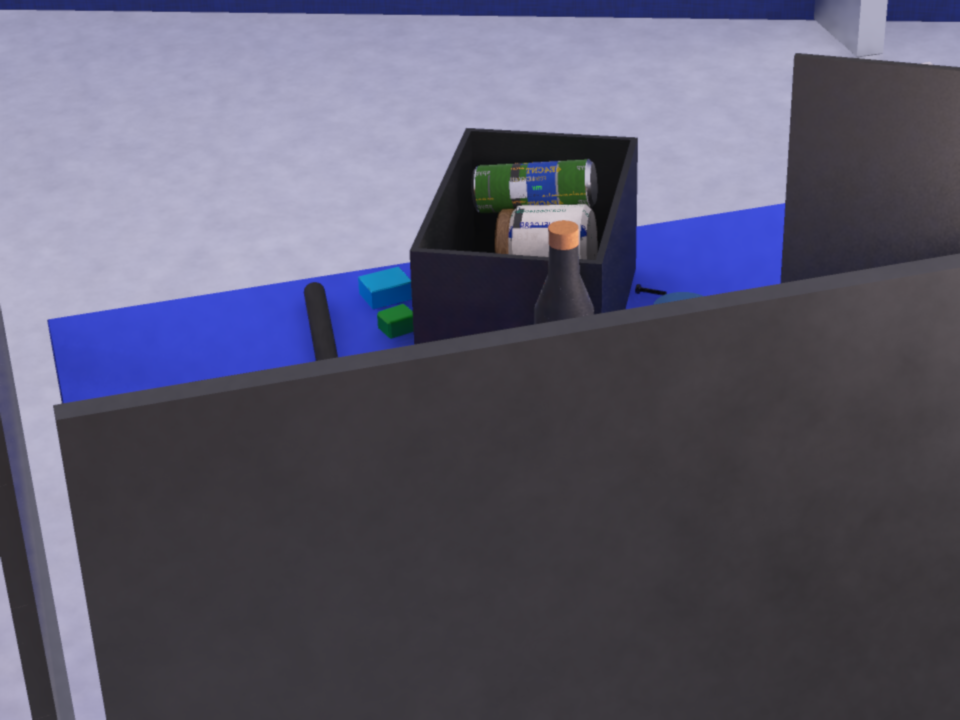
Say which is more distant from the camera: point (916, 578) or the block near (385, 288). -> That would be the block near (385, 288).
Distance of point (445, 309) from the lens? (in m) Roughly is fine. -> About 2.1 meters.
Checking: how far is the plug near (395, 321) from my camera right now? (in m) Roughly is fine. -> It's 2.2 meters away.
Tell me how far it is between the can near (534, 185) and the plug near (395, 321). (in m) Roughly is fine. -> About 0.2 meters apart.
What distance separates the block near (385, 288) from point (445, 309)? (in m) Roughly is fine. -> Approximately 0.2 meters.
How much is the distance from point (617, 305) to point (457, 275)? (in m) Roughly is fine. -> That's roughly 0.2 meters.
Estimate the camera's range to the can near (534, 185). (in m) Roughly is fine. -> 2.2 meters, roughly.
